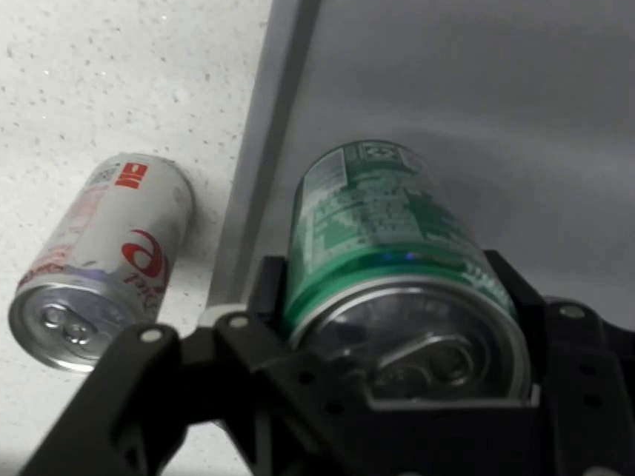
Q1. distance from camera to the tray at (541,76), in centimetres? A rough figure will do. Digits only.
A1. 25

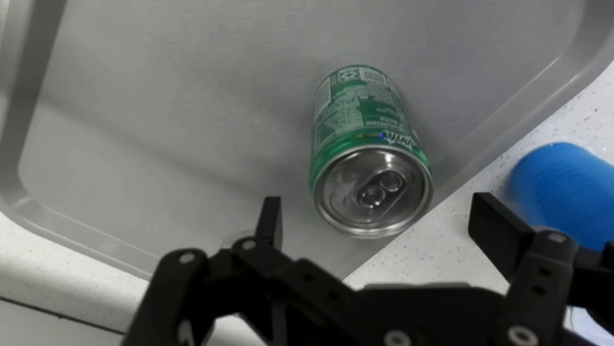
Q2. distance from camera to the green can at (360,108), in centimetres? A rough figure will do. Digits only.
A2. 17

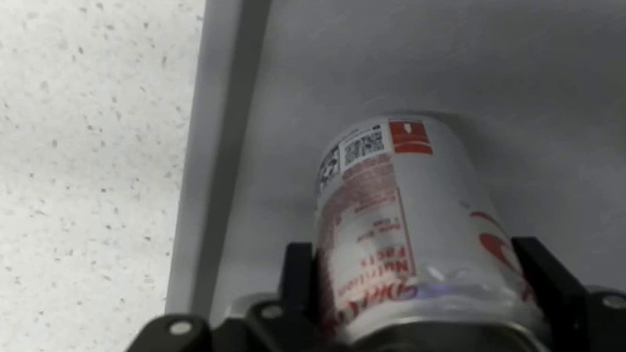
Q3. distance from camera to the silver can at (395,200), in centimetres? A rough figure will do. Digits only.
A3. 15

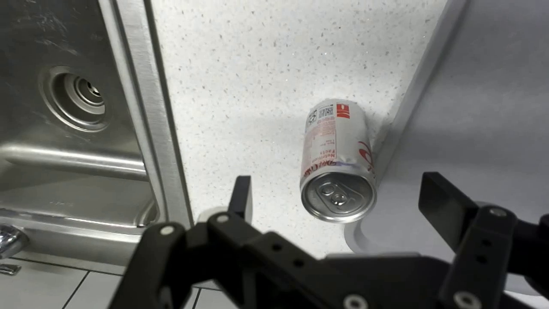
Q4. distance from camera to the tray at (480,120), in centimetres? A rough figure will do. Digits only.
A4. 28

